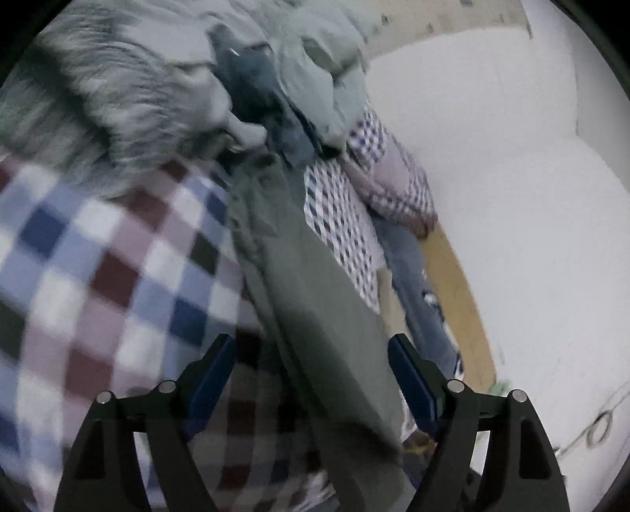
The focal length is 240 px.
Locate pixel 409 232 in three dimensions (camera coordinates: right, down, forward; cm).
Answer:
(54.7, -22.4, 125.2)

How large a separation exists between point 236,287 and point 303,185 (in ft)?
0.945

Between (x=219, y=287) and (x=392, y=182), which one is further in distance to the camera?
(x=392, y=182)

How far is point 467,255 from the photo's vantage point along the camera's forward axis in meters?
1.241

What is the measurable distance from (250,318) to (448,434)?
14.7 centimetres

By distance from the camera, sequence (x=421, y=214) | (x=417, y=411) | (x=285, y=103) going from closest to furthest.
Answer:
(x=417, y=411)
(x=285, y=103)
(x=421, y=214)

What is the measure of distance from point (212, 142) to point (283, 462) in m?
0.278

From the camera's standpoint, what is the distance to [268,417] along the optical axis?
0.150m

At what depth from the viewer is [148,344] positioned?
0.316 ft

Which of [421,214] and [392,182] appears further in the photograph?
[421,214]

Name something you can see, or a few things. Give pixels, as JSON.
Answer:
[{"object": "grey-green garment", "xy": [315, 299]}, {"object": "checked bed sheet", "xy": [99, 252]}]

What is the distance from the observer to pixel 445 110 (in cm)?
105.7

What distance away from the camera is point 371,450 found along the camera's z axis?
10.1 cm

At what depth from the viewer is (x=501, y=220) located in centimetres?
117.6

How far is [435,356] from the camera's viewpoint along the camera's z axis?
778mm

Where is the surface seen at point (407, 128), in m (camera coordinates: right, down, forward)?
(0.587, -0.873, 1.186)

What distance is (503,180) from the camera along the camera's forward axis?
1246mm

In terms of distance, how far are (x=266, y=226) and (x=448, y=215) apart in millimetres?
1611
